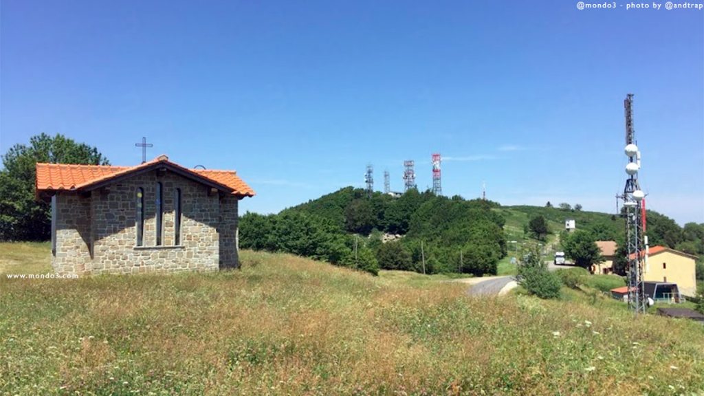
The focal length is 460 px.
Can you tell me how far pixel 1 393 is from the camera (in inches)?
187

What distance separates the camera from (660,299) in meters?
62.1

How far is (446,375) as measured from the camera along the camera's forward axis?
5617mm

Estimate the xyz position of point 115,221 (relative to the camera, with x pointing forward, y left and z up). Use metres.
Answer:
(15.96, 8.27, -0.83)

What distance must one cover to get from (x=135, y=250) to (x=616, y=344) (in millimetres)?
14815

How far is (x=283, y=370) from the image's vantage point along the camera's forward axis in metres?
5.76

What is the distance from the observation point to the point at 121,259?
52.4ft

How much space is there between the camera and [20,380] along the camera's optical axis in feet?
16.9

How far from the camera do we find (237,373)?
5602 millimetres

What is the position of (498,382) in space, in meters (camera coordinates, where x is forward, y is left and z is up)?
(5.57, -1.80, -2.26)

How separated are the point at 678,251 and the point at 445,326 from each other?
8229cm

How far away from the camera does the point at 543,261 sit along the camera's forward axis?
94.2 ft

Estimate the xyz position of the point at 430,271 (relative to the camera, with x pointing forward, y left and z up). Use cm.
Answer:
(7825, -1352, -1269)

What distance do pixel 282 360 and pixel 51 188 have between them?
13.3 meters

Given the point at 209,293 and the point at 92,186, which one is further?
the point at 92,186

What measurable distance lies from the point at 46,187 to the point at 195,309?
384 inches

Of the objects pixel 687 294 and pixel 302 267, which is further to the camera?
pixel 687 294

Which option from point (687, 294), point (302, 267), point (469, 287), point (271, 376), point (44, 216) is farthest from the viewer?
point (687, 294)

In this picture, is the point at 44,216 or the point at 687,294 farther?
the point at 687,294

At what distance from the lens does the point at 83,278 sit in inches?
549

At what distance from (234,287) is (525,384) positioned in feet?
31.4

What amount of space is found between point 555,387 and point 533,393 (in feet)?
1.08

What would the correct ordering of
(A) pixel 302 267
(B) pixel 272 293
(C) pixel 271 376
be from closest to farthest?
(C) pixel 271 376 < (B) pixel 272 293 < (A) pixel 302 267
